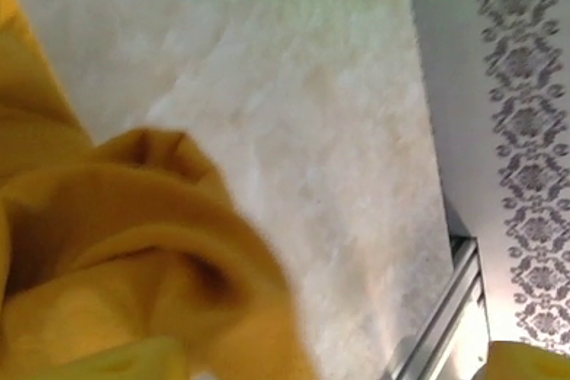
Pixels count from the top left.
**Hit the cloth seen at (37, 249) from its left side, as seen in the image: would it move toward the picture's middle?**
Yes.

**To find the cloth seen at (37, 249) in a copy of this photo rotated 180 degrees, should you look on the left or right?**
Right.

